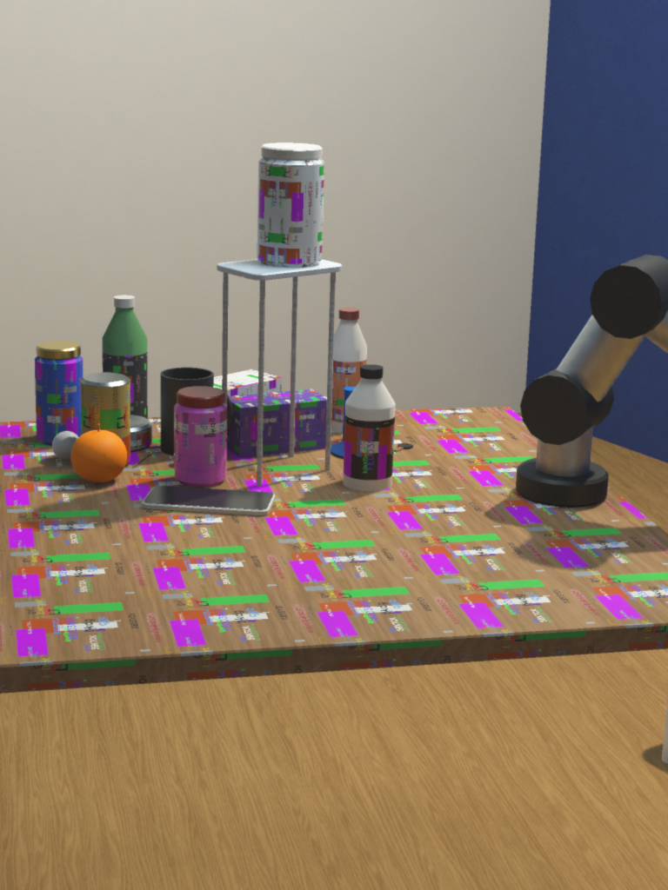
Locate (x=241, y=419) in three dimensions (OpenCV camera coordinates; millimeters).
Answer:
(-129, -36, 2207)

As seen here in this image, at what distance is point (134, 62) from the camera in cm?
472.4

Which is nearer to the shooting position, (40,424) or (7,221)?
(40,424)

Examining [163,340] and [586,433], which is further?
[163,340]

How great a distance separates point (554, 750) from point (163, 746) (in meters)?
0.81

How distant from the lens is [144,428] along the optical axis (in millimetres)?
2234

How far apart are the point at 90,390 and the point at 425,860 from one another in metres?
1.22

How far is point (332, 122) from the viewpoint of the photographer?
5.16m

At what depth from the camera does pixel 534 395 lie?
2.04 metres

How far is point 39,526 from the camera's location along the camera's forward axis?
1921mm

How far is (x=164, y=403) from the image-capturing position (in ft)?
7.25

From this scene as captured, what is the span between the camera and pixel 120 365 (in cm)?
228.6

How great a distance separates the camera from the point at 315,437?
2.26 meters

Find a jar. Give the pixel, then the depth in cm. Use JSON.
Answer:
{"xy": [57, 388], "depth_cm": 222.1}

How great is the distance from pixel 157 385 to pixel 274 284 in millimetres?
517

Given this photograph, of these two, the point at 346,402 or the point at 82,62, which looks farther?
the point at 82,62

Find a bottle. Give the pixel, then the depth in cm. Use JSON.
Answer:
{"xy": [369, 433], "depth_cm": 206.9}

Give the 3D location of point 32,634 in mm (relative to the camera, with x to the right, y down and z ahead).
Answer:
(-305, 191, 1606)

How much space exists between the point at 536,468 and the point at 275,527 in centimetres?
37.7
